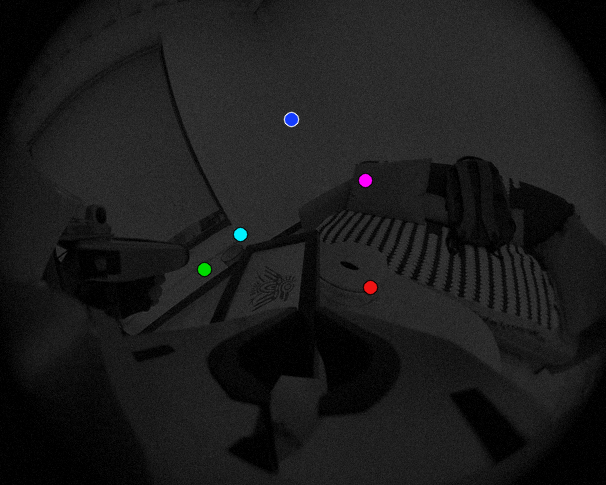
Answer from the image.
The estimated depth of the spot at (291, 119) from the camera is 123 centimetres.
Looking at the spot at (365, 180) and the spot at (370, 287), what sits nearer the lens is the spot at (370, 287).
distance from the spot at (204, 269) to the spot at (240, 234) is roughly 50 centimetres
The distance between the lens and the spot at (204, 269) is 118 centimetres.
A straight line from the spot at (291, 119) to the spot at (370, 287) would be 168 centimetres long.
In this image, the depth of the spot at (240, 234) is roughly 135 centimetres.
